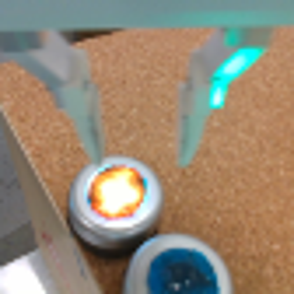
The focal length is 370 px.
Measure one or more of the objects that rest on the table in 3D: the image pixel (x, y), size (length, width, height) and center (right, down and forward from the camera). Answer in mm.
silver round container: [99, 232]; [63, 61, 43]; [-22, 46, 268] mm

